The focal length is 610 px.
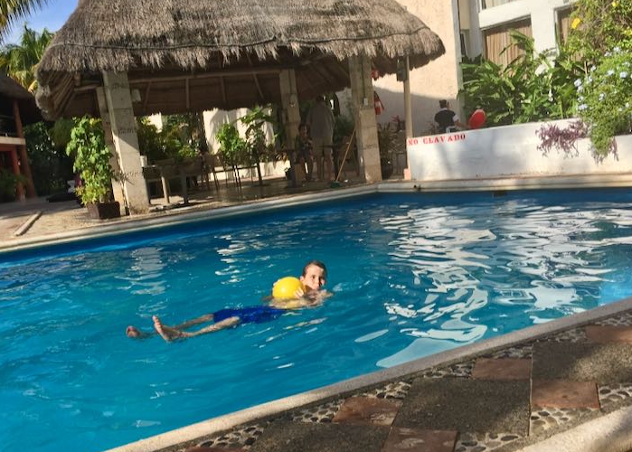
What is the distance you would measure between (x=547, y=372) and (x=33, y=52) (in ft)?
106

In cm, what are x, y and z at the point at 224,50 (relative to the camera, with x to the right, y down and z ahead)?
(-156, -300, 1030)

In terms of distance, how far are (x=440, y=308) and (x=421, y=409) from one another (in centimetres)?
282

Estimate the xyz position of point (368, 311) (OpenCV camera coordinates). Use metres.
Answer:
(0.46, 0.75, 5.34)

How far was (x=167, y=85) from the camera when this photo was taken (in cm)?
1537

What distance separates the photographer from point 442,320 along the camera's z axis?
16.0ft

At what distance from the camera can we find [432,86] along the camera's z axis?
53.8 ft

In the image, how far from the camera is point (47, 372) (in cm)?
456

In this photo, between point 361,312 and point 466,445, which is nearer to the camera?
point 466,445

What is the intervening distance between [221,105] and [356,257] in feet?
35.4

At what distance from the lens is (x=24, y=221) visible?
40.4ft

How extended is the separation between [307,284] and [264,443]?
3168mm

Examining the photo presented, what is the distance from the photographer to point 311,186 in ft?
41.7

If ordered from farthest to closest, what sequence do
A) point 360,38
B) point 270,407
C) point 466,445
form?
1. point 360,38
2. point 270,407
3. point 466,445

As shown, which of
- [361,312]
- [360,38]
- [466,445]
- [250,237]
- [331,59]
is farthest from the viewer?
[331,59]

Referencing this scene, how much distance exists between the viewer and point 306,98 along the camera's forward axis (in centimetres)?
1708

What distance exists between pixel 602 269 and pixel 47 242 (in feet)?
24.5

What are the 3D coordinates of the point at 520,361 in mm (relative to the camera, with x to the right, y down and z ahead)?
(918, 608, 2759)

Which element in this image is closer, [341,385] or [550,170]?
[341,385]

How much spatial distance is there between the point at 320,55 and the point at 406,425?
11.6 m

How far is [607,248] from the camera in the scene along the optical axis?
19.8 ft

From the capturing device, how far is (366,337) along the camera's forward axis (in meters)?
4.71
